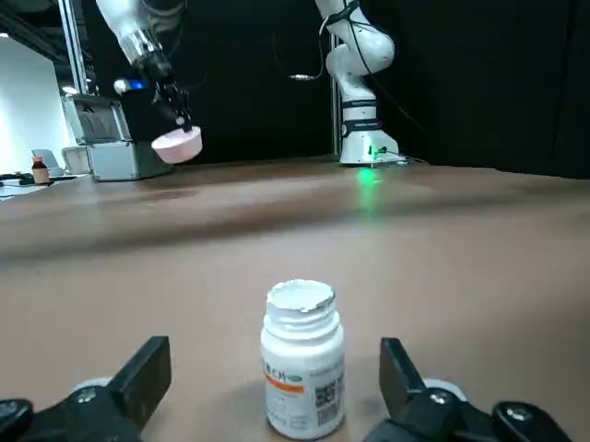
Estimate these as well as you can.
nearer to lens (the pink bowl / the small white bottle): the small white bottle
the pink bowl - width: 3.5 inches
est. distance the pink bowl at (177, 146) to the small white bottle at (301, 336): 25.0 inches
